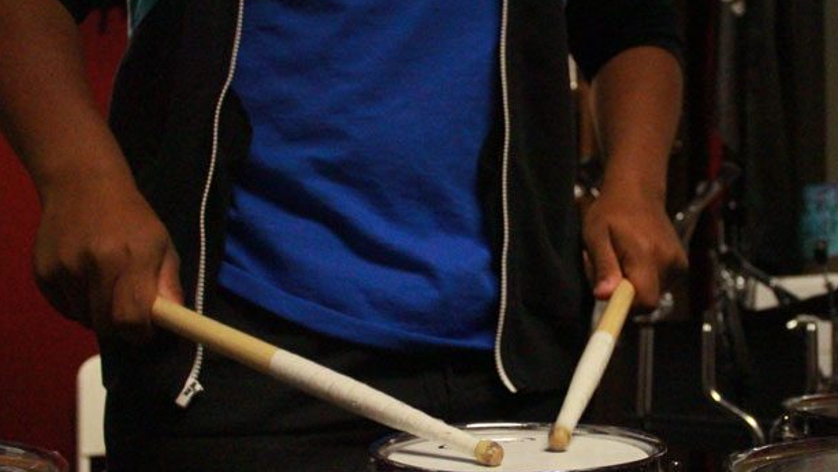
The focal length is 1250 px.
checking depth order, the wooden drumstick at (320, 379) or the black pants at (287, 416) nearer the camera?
The wooden drumstick.
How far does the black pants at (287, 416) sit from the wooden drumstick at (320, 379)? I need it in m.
~0.172 m.
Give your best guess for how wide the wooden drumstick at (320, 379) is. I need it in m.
~0.021 m.
